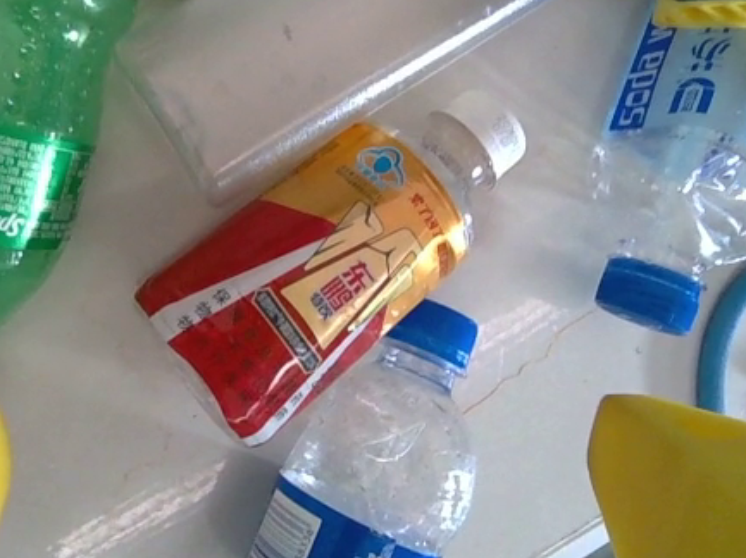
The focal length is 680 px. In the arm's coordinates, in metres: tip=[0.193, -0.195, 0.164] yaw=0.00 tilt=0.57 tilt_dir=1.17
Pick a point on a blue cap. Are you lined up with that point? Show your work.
Blue cap: at (655, 297)
Spot straight below the gripper: (216, 336)
Error right in the picture ≈ 0.151 m
Error up in the picture ≈ 0.004 m
Picture right, in the arm's axes = (cos(yaw), sin(yaw)) = (cos(0.00), sin(0.00)) = (1.000, 0.000)
Picture up, in the arm's axes = (-sin(yaw), cos(yaw)) = (0.000, 1.000)
Move = error right × picture right + error up × picture up = 0.151 × (1.000, 0.000) + 0.004 × (0.000, 1.000) = (0.151, 0.004) m
Target = tip + move = (0.193, -0.195) + (0.151, 0.004) = (0.344, -0.191) m
Length of the move = √(0.151² + 0.004²) = 0.151 m
Lined up (within 0.02 m)? 0.151 ≥ 0.02, so no
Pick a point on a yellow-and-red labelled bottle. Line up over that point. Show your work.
Yellow-and-red labelled bottle: at (276, 302)
Spot straight below the gripper: (216, 336)
Error right in the picture ≈ 0.017 m
Error up in the picture ≈ 0.008 m
Picture right, in the arm's axes = (cos(yaw), sin(yaw)) = (cos(0.00), sin(0.00)) = (1.000, 0.000)
Picture up, in the arm's axes = (-sin(yaw), cos(yaw)) = (0.000, 1.000)
Move = error right × picture right + error up × picture up = 0.017 × (1.000, 0.000) + 0.008 × (0.000, 1.000) = (0.017, 0.008) m
Target = tip + move = (0.193, -0.195) + (0.017, 0.008) = (0.210, -0.187) m
Length of the move = √(0.017² + 0.008²) = 0.019 m
Lined up to begin with (within 0.02 m)? 0.019 < 0.02, so yes
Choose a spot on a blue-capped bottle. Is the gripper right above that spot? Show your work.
Blue-capped bottle: at (708, 142)
Spot straight below the gripper: (216, 336)
Error right in the picture ≈ 0.163 m
Error up in the picture ≈ 0.055 m
Picture right, in the arm's axes = (cos(yaw), sin(yaw)) = (cos(0.00), sin(0.00)) = (1.000, 0.000)
Picture up, in the arm's axes = (-sin(yaw), cos(yaw)) = (0.000, 1.000)
Move = error right × picture right + error up × picture up = 0.163 × (1.000, 0.000) + 0.055 × (0.000, 1.000) = (0.163, 0.055) m
Target = tip + move = (0.193, -0.195) + (0.163, 0.055) = (0.356, -0.140) m
Length of the move = √(0.163² + 0.055²) = 0.172 m
Lined up (within 0.02 m)? 0.172 ≥ 0.02, so no
